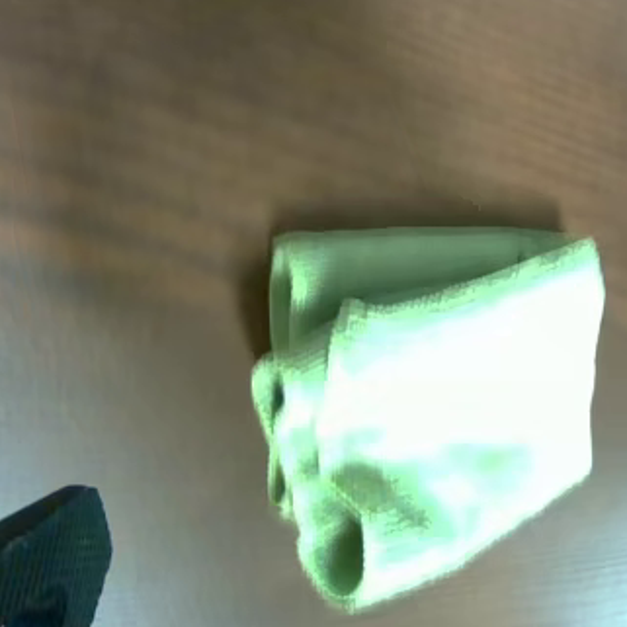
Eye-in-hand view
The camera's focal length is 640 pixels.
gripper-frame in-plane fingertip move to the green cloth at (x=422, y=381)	11 millimeters to the right, 51 millimeters down
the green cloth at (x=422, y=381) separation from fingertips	125 millimeters
